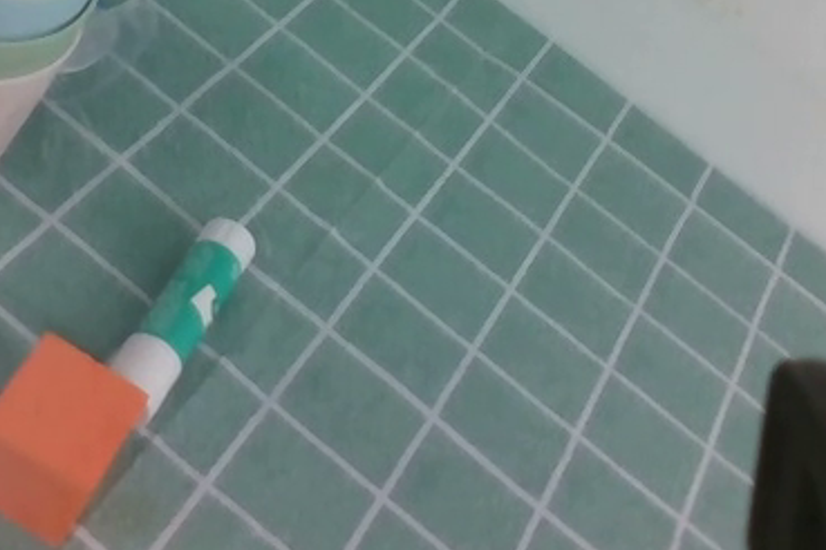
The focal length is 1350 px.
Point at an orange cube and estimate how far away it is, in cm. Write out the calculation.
Pixel: (54, 430)
Opposite edges: (2, 515), (96, 363)
Size in pixels = √((96 - 2)² + (515 - 363)²) = 179 px
True size ≈ 5.0 cm
Distance = focal length × true size / size in pixels = 1350 × 5.0 / 179 = 37.7 cm
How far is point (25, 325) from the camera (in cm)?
42.7
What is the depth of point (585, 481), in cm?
48.4
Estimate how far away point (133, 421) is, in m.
0.380
